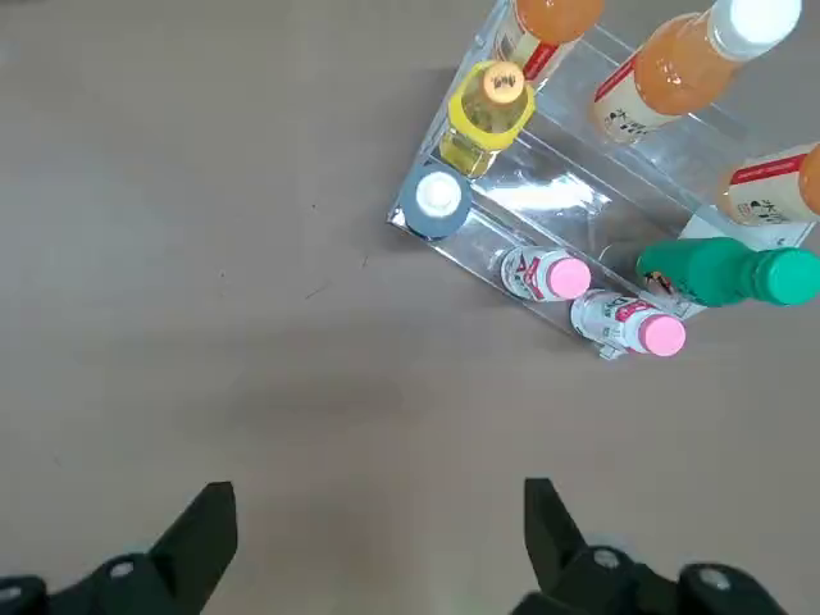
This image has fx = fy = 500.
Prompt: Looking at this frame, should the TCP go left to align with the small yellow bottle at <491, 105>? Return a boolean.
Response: False

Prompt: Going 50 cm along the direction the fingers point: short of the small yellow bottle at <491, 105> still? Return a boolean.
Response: False

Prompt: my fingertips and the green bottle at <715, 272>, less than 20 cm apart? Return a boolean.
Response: False

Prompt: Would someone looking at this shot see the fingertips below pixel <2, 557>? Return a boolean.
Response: False

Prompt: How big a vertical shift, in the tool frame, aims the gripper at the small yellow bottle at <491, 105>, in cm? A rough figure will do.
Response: 18 cm up

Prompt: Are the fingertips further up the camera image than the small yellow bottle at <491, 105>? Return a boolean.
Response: False

